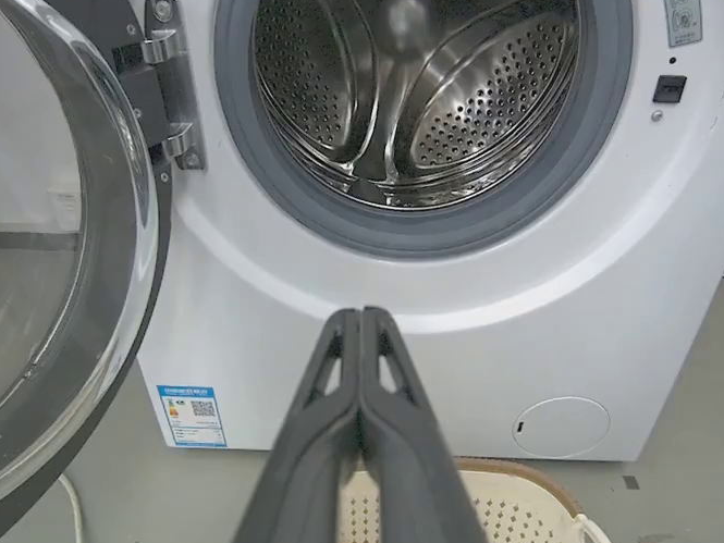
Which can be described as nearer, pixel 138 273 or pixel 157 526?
pixel 138 273

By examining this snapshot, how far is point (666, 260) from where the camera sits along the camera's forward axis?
49.7 cm

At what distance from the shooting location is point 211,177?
505 millimetres

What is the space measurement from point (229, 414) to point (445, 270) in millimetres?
323

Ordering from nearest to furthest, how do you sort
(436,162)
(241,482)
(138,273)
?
1. (138,273)
2. (241,482)
3. (436,162)

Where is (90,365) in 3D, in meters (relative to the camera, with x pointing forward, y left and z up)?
(0.328, 0.168, -0.058)

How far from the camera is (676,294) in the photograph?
0.518m

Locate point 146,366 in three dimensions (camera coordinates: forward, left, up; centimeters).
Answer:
(61.1, 24.9, -11.0)

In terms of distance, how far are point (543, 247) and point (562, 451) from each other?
0.294 metres

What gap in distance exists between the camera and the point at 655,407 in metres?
0.603

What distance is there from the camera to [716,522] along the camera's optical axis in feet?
2.027

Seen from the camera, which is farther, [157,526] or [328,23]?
[328,23]

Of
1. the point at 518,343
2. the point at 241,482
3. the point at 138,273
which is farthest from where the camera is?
the point at 241,482

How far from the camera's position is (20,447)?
29.4 cm

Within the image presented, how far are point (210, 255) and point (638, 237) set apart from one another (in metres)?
0.407

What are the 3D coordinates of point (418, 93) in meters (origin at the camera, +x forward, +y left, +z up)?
(0.827, -0.085, 0.274)

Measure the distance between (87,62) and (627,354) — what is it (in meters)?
0.549

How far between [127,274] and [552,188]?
0.365 metres

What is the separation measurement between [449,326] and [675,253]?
22.8 centimetres

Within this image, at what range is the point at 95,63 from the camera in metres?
0.267

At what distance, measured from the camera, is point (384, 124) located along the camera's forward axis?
0.849 meters

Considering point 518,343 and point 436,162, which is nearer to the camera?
point 518,343

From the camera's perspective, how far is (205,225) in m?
0.525
